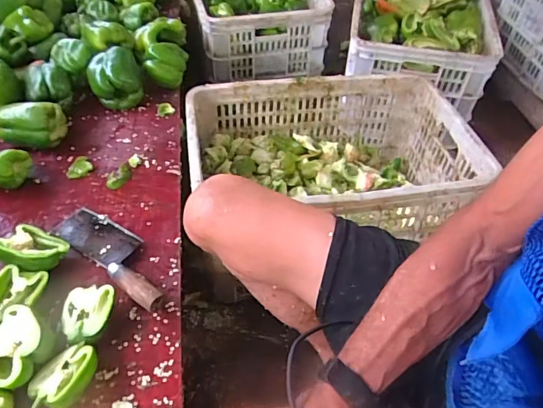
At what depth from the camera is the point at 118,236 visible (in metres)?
0.657

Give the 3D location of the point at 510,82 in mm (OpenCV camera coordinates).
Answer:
(632, -320, 1145)

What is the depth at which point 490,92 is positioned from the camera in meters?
1.192

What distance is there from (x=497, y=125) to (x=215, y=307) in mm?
897

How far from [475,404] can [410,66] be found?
857 millimetres

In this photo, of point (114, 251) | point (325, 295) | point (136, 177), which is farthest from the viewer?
point (136, 177)

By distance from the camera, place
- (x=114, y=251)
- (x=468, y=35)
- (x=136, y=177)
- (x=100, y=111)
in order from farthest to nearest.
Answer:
(x=468, y=35) > (x=100, y=111) > (x=136, y=177) > (x=114, y=251)

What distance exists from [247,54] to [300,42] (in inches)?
5.69

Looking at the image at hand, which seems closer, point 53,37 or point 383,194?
point 383,194

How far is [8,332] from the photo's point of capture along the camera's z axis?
51.7cm

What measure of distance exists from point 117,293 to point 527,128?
1.097 meters

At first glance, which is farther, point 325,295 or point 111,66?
point 111,66

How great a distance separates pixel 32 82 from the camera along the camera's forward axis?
2.590 ft

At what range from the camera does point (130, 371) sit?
0.533 meters

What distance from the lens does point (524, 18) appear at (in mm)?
1066

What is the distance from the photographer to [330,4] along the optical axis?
1.073 meters

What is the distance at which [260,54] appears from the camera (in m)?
1.159

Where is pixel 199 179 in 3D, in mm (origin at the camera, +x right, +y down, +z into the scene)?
(-120, -40, 723)

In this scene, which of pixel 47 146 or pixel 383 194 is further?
pixel 47 146

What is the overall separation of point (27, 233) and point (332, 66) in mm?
1042

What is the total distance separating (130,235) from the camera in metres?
0.657

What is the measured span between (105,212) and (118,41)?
0.412m

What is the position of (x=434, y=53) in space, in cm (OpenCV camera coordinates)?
(37.5, -34.6, 99.5)
